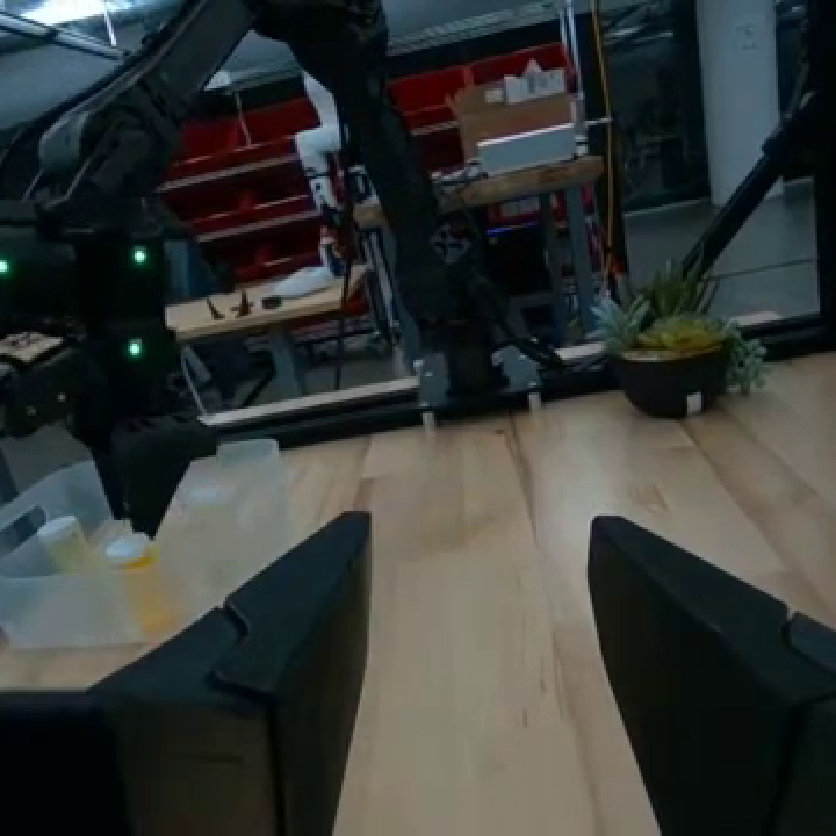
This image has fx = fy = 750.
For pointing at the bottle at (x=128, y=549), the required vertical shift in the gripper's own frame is down.
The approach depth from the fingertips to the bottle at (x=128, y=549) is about 31.3cm.
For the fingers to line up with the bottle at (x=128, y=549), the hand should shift 19.5cm left.
